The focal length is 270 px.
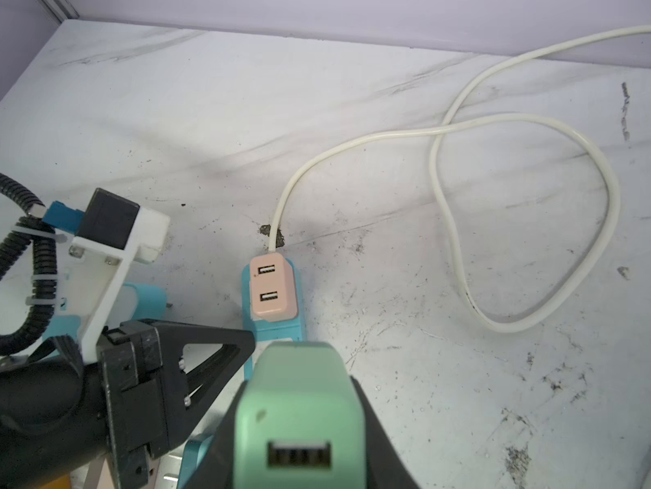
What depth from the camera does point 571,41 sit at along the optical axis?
1.082 feet

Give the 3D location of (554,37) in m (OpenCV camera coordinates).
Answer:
(0.265, -0.226, 0.345)

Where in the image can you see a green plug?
[296,423]

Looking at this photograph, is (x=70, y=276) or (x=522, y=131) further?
(x=522, y=131)

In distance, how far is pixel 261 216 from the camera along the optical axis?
0.291 metres

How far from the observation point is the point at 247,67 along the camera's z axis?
36.7 centimetres

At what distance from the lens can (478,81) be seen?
1.069 ft

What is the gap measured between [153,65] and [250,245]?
332 millimetres

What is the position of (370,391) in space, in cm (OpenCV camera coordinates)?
(3.6, 11.2, 23.3)

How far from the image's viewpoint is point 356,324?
25.1cm

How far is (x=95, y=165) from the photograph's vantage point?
33.0cm

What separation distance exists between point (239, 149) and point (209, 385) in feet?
0.803

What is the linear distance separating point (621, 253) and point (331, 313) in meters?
0.250

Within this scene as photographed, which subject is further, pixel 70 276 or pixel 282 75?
pixel 282 75

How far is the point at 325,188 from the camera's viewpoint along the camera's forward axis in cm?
29.7

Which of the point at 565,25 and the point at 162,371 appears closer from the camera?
the point at 162,371

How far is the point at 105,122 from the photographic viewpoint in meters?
0.355

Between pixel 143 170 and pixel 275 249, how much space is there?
0.679 ft
